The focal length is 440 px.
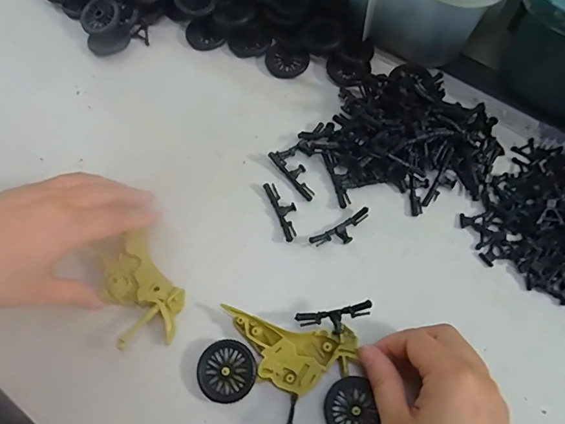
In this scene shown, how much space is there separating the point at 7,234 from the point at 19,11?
282mm

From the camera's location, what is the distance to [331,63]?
1.237 feet

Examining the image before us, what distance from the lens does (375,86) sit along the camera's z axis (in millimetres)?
354

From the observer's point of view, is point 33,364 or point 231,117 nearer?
point 33,364

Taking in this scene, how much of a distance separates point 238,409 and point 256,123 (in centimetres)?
21.5

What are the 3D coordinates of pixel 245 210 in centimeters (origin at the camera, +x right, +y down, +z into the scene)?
(-2.8, -0.1, 32.8)

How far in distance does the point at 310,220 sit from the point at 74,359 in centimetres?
18.7

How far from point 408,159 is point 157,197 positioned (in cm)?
19.2

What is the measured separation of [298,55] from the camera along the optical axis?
1.251ft

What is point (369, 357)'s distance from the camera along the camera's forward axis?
26.6 centimetres

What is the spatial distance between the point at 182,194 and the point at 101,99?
0.409 feet

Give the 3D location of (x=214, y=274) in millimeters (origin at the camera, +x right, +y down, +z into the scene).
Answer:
(-48, 44, 311)

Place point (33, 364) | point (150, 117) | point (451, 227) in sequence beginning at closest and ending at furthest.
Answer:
point (33, 364) → point (451, 227) → point (150, 117)

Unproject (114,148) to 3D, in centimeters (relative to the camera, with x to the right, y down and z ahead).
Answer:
(-13.6, -5.1, 35.7)

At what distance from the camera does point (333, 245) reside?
0.320m

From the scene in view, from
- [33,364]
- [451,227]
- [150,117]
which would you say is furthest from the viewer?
[150,117]

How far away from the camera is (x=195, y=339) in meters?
0.294

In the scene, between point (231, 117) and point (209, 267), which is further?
point (231, 117)

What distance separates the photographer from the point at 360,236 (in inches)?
12.73

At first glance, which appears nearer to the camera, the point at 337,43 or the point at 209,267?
the point at 209,267

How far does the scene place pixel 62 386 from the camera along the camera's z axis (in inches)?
11.21

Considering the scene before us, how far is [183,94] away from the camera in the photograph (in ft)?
1.238

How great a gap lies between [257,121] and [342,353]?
19.4cm
